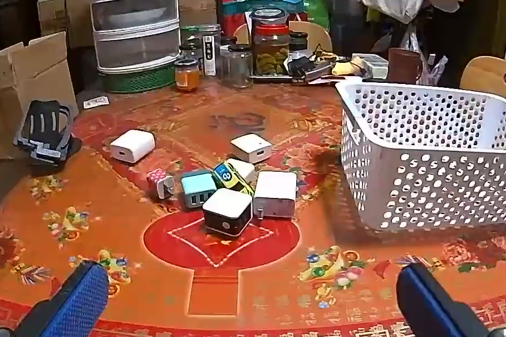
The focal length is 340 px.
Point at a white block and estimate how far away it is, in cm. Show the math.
Location: (275, 194)
Opposite edges: (254, 194), (296, 195)
Size in the image = sqrt((296 - 254)^2 + (195 - 194)^2) = 42 px
True size: about 5.0 cm
Distance = focal length * true size / size in the image = 340 * 5.0 / 42 = 40.5 cm
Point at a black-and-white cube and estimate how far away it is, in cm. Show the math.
Location: (226, 211)
Opposite edges: (220, 234), (233, 190)
Size in the image = sqrt((233 - 220)^2 + (234 - 190)^2) = 46 px
True size: about 5.4 cm
Distance = focal length * true size / size in the image = 340 * 5.4 / 46 = 39.9 cm
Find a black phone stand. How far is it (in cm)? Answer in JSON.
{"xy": [47, 137], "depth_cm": 52.2}
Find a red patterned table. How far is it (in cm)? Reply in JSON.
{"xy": [207, 298], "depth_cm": 31.5}
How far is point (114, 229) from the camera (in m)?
0.400
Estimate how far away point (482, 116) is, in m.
0.493
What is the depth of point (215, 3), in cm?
120.0
